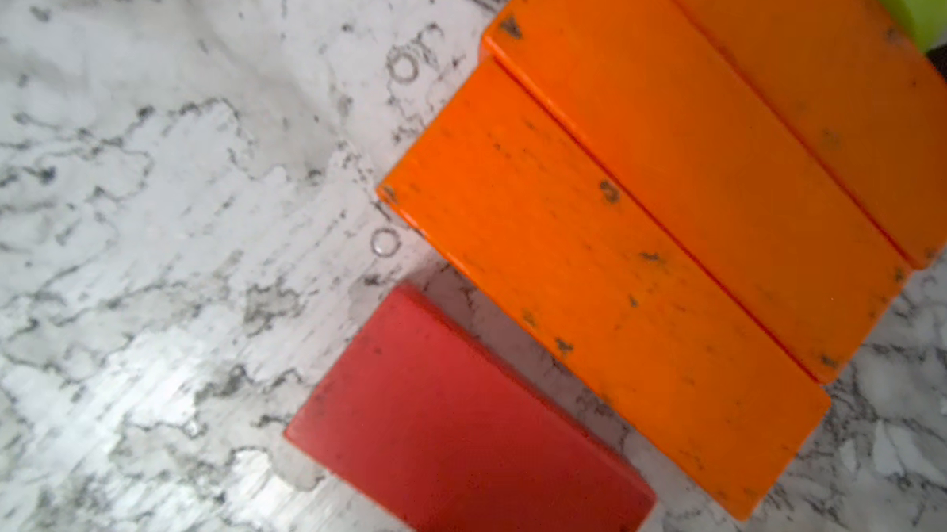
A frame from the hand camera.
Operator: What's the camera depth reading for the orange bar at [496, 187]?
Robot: Roughly 0.090 m.
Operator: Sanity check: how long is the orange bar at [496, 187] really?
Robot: Roughly 0.087 m.
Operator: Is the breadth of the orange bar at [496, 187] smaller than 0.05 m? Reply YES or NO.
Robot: YES.
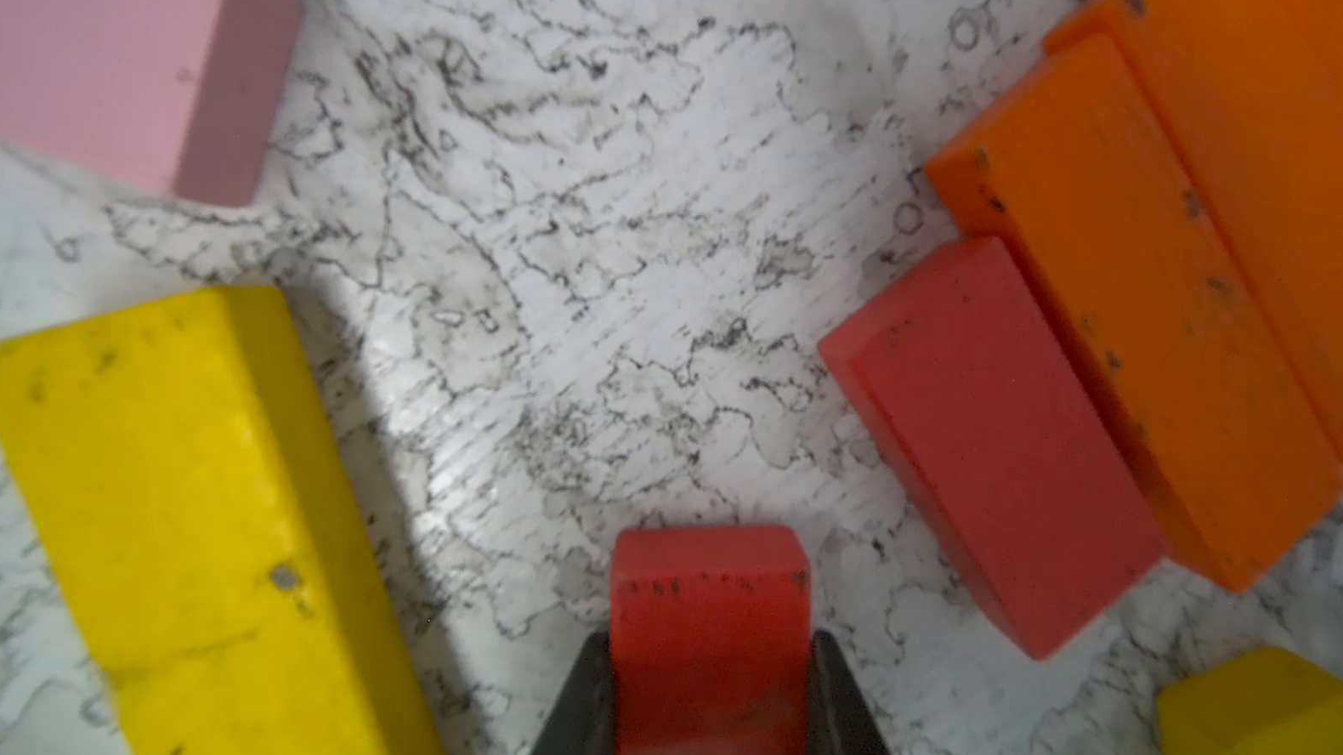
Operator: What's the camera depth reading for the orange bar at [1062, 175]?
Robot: Roughly 0.087 m.
